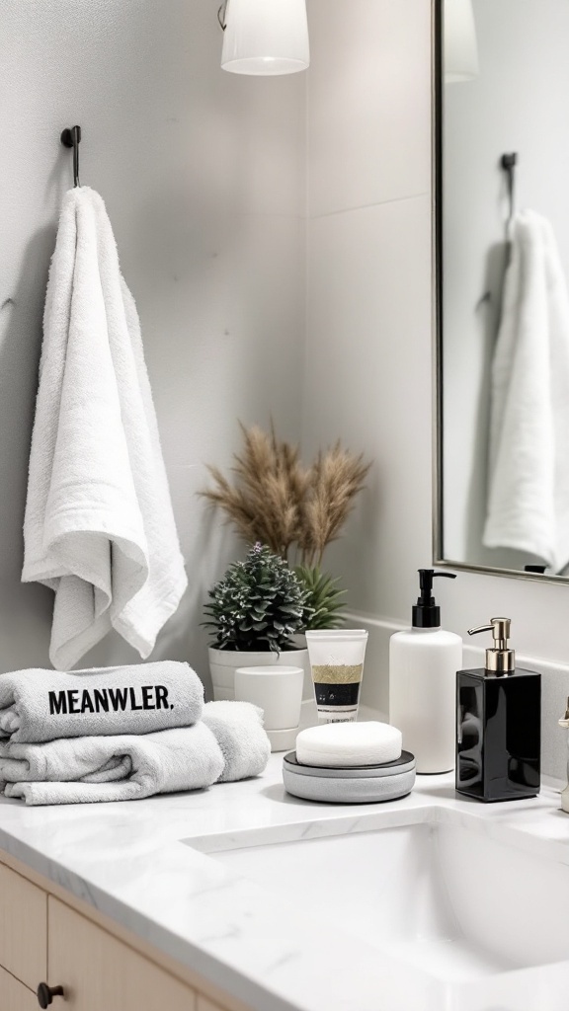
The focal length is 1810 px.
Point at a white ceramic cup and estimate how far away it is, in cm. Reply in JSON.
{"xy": [274, 700], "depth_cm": 189.6}
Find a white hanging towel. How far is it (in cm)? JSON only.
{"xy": [95, 453], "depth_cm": 186.7}
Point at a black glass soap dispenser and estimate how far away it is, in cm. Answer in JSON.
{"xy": [497, 725], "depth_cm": 170.9}
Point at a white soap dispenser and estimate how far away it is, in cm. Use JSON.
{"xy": [425, 682], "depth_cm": 179.7}
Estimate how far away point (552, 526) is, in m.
1.786
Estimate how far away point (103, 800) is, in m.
1.693
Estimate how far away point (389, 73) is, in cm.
204.0
